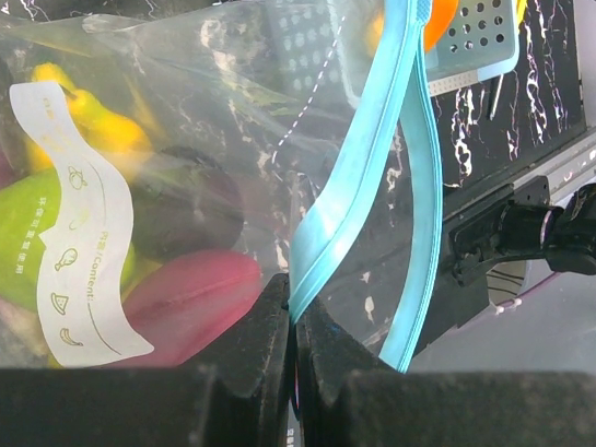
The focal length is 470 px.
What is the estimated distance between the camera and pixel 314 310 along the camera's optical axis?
108 mm

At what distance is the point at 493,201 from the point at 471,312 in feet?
0.435

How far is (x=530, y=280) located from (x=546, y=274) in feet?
0.135

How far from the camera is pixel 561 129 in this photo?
0.648m

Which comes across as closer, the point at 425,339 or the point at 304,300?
the point at 304,300

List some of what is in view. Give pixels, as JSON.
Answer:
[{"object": "maroon sweet potato", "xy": [188, 294]}, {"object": "blue zipper", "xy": [369, 148]}]

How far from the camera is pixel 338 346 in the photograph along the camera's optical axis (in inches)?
3.44

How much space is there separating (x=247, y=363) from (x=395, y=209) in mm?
406

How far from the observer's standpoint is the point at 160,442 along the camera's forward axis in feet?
0.099

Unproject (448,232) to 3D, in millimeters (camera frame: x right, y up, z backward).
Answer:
(164, -10, -514)

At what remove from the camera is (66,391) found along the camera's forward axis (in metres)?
0.032

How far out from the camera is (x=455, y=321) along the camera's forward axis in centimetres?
54.2

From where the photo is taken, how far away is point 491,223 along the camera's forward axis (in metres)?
0.548

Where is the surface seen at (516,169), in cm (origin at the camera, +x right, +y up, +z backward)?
(27.5, 6.7, -59.2)

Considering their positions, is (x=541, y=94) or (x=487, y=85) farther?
(x=541, y=94)

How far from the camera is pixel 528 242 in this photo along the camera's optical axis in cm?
52.3

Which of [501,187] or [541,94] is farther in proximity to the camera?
[541,94]

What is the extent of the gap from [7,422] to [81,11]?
319mm
